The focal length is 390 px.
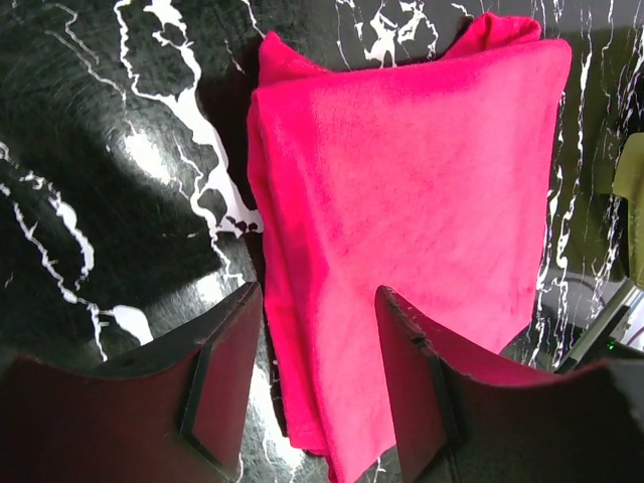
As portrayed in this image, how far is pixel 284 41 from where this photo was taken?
0.490 feet

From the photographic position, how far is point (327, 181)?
0.485ft

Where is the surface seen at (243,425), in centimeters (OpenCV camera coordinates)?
(-2.5, 5.6, 12.2)

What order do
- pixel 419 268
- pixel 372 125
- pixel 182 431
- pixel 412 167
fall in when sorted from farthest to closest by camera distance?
pixel 419 268 > pixel 412 167 > pixel 372 125 > pixel 182 431

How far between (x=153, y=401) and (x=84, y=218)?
9.0 cm

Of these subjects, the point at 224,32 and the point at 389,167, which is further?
the point at 389,167

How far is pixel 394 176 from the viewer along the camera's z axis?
0.17 metres

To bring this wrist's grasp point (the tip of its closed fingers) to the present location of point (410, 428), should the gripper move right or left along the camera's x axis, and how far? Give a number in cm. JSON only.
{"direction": "right", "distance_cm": 2.3}

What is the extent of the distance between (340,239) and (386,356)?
0.172 ft

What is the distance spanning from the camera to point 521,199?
24.7 centimetres

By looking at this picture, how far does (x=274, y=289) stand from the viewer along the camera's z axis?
16.9cm

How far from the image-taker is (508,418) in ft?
0.16

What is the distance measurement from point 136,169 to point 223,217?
0.04 meters

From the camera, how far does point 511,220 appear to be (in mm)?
248

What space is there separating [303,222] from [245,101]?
0.05 metres

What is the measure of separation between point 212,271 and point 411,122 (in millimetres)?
102

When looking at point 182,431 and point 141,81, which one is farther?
point 141,81

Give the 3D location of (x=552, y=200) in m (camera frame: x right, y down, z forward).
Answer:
(0.203, -0.039, 0.344)

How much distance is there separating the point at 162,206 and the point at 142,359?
0.07 metres

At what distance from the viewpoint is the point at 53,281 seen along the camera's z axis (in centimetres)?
12.4

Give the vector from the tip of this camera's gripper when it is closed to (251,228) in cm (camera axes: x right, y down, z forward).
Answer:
(-2.8, -2.6, 1.5)

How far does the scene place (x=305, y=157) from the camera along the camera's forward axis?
0.14 meters

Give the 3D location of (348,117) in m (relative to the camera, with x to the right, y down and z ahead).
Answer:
(0.009, -0.047, 0.143)

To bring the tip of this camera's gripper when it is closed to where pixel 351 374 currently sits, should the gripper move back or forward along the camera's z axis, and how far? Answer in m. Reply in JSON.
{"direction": "forward", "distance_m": 0.047}

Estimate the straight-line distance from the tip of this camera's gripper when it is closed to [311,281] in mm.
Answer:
12

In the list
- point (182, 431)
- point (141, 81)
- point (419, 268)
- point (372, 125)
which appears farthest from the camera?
point (419, 268)

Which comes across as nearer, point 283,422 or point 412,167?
point 412,167
